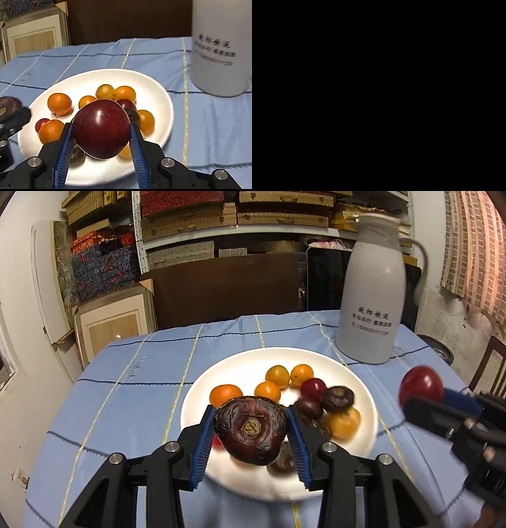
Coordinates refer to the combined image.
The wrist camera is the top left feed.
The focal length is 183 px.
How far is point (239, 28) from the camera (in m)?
0.22
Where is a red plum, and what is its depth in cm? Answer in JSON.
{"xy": [100, 129], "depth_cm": 10.8}
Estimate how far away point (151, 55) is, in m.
0.47
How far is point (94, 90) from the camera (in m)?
0.38
